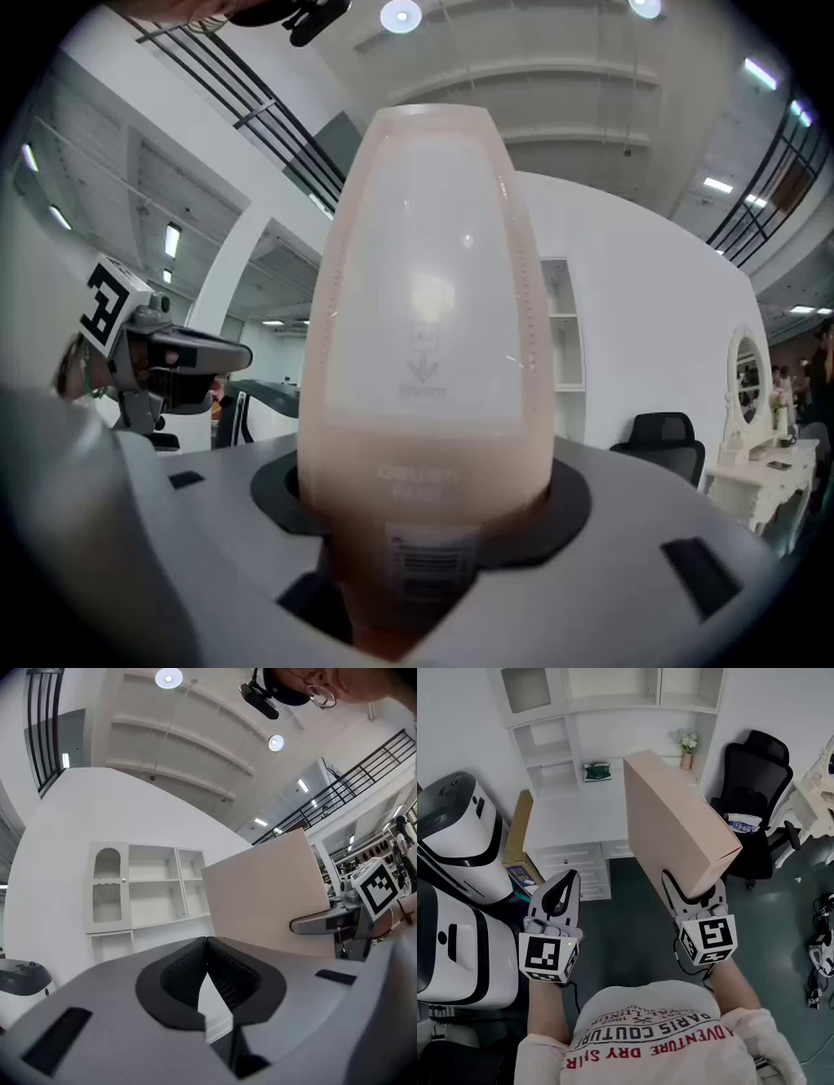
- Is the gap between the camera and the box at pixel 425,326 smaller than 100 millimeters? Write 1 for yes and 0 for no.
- 1
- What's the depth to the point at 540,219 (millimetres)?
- 1114 millimeters.
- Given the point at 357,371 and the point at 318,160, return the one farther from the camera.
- The point at 318,160.
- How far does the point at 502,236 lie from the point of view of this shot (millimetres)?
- 77 millimeters.
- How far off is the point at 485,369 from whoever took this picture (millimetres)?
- 67 millimeters.
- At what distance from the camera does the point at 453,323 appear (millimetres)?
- 71 millimeters.
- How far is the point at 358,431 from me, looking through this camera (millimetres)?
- 62 millimeters.
